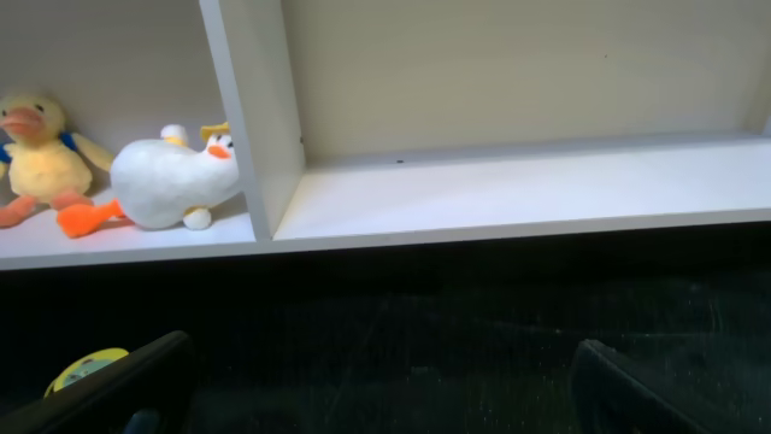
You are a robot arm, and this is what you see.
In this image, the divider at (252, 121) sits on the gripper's left.
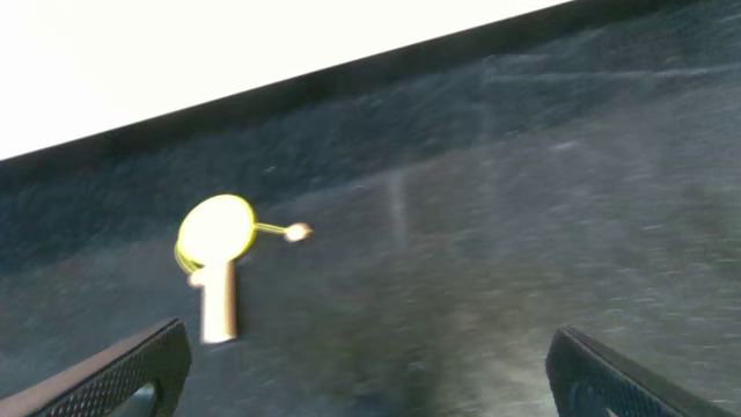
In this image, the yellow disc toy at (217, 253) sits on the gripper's left.
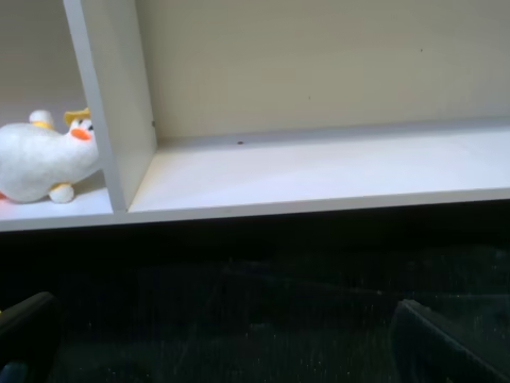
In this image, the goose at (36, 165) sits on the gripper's left.
